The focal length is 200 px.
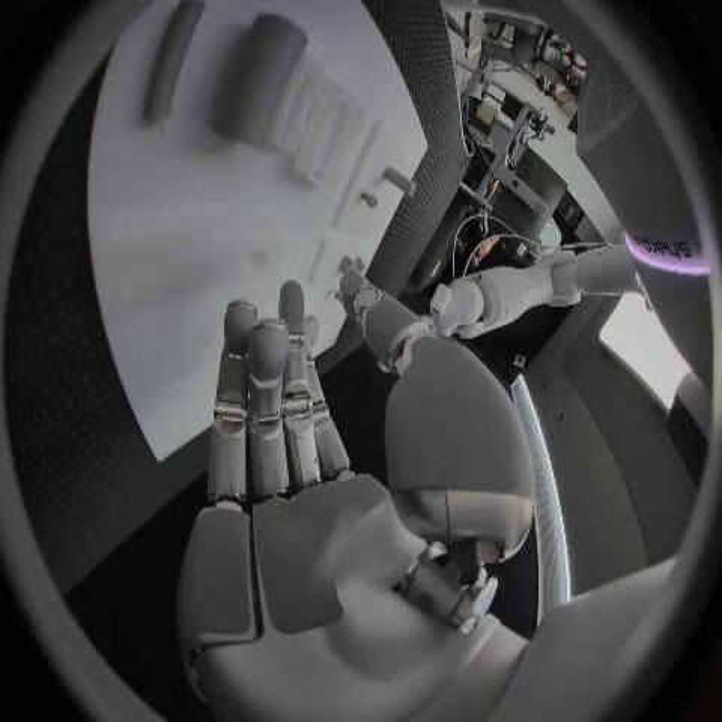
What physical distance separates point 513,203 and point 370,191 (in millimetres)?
1266

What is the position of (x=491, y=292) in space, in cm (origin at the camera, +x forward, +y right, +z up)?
(38.1, 30.2, 12.0)

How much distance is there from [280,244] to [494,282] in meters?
0.435

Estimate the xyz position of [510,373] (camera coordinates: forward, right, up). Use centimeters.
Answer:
(273.6, 254.5, -18.9)

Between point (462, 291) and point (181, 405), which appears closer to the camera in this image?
point (181, 405)

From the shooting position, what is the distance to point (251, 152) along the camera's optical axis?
9.9cm

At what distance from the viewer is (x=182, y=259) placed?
102 millimetres

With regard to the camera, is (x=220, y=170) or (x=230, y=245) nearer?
(x=220, y=170)

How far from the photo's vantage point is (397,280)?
2.145 ft

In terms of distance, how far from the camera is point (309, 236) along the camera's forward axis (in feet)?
0.660

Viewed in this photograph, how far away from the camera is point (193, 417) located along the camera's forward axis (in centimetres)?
18.9

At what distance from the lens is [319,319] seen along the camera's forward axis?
344 millimetres

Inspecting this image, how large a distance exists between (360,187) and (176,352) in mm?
235

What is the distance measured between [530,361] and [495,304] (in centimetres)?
328.4

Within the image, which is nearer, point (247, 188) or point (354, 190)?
point (247, 188)

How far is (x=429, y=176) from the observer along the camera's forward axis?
341mm

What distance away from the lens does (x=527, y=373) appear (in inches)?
98.56
